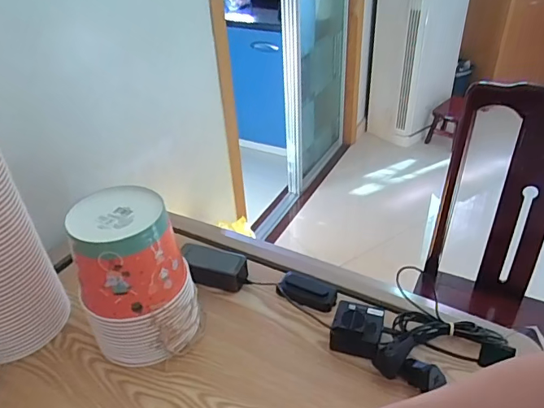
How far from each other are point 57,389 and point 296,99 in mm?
1786

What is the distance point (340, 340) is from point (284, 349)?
9.2cm

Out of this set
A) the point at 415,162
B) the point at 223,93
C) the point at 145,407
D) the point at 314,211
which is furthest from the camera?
the point at 415,162

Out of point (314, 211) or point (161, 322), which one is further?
point (314, 211)

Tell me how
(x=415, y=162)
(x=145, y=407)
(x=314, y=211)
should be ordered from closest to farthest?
(x=145, y=407) → (x=314, y=211) → (x=415, y=162)

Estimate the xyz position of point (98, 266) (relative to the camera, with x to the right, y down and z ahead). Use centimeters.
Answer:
(-22.9, 8.4, 62.5)

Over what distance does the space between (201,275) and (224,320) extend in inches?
3.87

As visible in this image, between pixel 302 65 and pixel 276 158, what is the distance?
0.773 metres

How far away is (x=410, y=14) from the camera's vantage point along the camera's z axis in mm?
2287

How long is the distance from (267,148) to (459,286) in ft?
5.512

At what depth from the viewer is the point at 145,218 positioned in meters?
0.649

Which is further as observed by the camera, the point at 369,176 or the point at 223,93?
the point at 369,176

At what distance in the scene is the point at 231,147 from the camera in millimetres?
1707

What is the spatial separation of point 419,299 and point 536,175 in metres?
0.558

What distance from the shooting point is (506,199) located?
115.4cm

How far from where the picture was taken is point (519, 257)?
1222 mm

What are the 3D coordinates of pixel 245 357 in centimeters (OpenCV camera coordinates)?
(-4.2, 24.4, 73.2)

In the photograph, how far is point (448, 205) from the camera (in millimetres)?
1258

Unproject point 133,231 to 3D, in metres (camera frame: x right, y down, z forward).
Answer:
(-0.186, 0.037, 0.633)

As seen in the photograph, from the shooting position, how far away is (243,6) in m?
2.662

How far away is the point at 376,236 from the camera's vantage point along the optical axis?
2.313 m

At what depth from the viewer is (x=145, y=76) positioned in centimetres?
149.4

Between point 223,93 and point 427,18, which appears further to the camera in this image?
point 427,18
